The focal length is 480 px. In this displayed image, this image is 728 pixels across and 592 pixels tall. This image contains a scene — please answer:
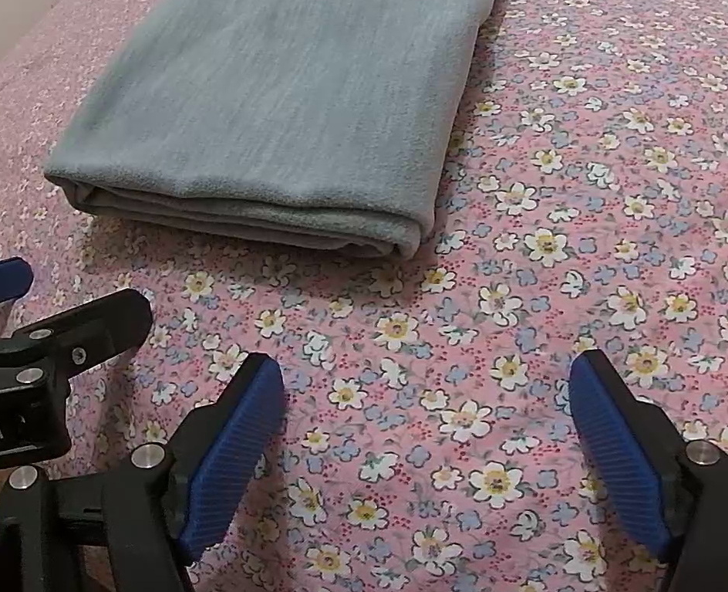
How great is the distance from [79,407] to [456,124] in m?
0.157

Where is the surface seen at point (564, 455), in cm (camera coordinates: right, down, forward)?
(4.3, 3.6, 9.3)

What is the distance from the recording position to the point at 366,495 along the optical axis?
0.333 ft

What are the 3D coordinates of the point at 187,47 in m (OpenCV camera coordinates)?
(-0.077, -0.099, 0.166)

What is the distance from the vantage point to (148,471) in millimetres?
72

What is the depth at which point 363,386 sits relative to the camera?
114 mm

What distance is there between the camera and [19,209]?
197 mm

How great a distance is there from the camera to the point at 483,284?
0.383ft

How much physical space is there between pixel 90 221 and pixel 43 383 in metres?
0.107

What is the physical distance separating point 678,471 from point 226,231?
12.8 cm

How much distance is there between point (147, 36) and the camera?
171 millimetres

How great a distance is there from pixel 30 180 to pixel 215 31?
0.448 ft

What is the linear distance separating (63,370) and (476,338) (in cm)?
10.5

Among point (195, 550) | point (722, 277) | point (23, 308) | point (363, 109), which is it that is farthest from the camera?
point (23, 308)

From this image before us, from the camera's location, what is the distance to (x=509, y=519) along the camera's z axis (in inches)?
3.55

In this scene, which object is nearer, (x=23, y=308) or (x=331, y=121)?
(x=331, y=121)

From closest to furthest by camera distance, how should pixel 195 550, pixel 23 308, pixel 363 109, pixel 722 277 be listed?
pixel 195 550 → pixel 722 277 → pixel 363 109 → pixel 23 308

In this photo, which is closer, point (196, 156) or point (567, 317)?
point (567, 317)

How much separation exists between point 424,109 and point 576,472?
10.0cm

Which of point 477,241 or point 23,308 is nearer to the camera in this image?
point 477,241

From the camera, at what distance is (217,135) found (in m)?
0.136

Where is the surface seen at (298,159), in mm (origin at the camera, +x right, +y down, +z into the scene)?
(-18, -36, 122)

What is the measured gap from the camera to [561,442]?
0.095 meters
